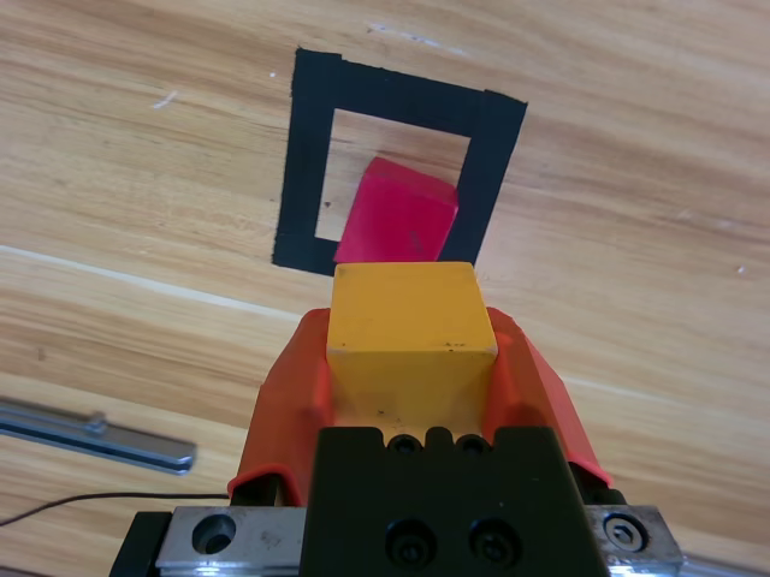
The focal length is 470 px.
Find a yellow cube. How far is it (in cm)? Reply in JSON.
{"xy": [410, 345], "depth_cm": 11.9}
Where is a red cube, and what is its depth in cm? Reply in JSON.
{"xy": [404, 209], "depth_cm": 18.9}
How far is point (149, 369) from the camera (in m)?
0.286
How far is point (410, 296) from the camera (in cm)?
13.3
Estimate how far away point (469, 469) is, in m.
0.075
